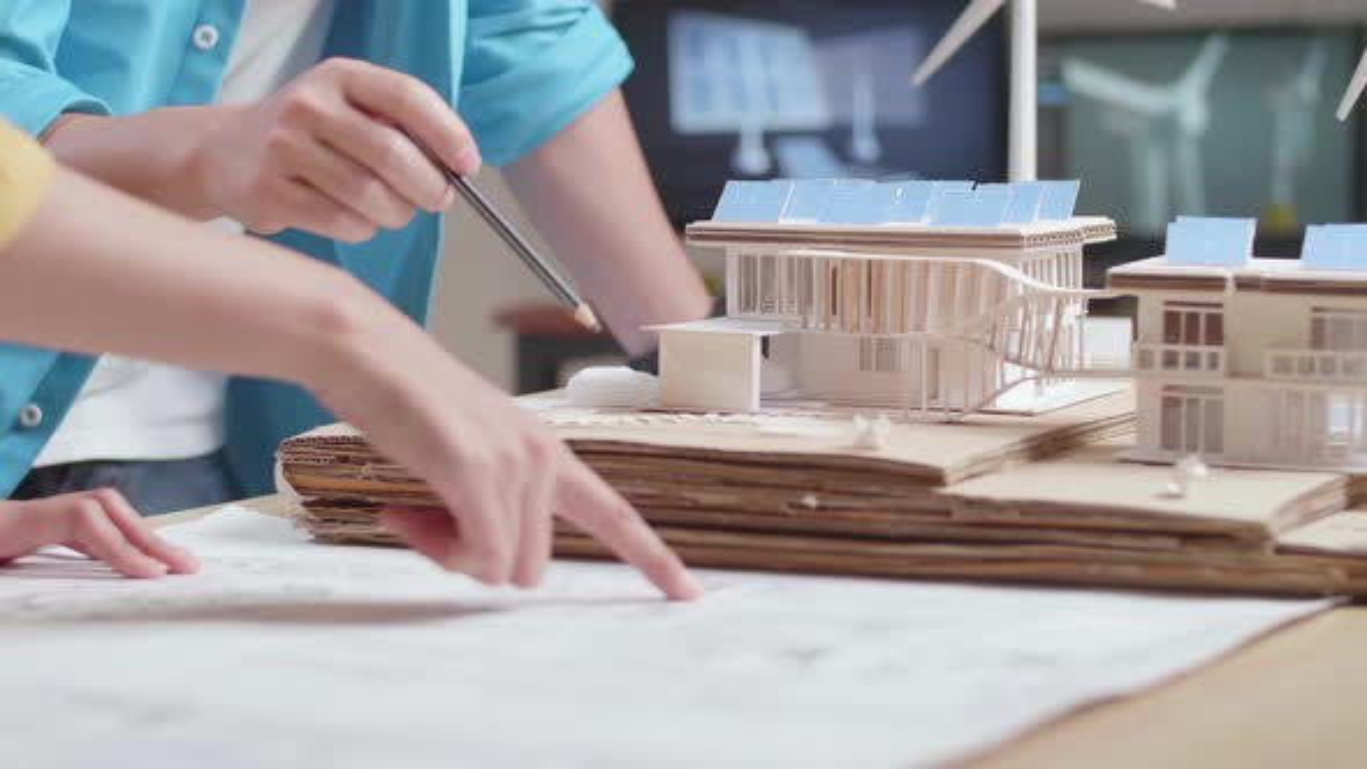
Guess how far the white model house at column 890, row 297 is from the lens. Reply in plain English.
About 1.65 m.

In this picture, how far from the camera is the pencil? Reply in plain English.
It's about 1.66 m away.

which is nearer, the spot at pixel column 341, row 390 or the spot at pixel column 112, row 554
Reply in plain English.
The spot at pixel column 341, row 390 is closer.

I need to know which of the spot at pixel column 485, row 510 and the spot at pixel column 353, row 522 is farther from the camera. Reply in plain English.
The spot at pixel column 353, row 522 is the farther one.

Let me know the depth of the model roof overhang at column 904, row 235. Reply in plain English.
1.67 m, roughly.

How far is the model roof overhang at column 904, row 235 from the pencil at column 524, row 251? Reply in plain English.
Close to 0.20 m.

